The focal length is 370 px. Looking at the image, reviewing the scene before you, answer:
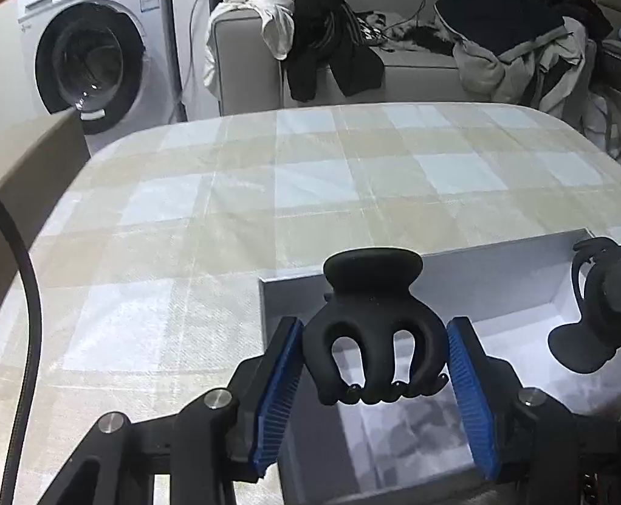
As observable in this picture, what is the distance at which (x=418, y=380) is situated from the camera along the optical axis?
10.2 centimetres

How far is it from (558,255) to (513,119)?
1.173 ft

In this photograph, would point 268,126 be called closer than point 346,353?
No

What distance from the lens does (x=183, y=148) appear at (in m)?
0.41

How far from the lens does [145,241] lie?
11.25 inches

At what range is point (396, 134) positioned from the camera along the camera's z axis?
1.340ft

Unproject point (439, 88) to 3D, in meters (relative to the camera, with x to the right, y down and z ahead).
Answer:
(0.383, -0.504, 1.015)

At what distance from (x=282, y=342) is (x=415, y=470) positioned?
0.338 ft

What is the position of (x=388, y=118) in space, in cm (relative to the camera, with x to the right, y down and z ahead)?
(9.5, -16.8, 44.2)

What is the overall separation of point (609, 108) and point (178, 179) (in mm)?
1637

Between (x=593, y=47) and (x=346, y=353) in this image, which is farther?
(x=593, y=47)

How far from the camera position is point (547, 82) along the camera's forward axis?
1.01 m

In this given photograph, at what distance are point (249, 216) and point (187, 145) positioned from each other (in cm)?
17.7

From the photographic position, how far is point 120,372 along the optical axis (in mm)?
197

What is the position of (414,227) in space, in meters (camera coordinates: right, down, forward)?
(0.080, -0.019, 0.280)

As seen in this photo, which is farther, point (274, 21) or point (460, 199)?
point (274, 21)

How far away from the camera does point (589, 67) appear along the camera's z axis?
0.95 meters

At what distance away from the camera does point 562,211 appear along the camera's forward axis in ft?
0.94

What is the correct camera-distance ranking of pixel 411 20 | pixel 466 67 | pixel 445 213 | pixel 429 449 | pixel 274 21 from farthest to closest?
pixel 411 20 > pixel 466 67 > pixel 274 21 > pixel 445 213 > pixel 429 449

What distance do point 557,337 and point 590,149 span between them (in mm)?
416

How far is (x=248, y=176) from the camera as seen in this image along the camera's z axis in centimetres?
34.9

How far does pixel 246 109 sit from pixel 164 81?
14.16 inches

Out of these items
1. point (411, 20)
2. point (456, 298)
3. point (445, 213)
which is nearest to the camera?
point (456, 298)
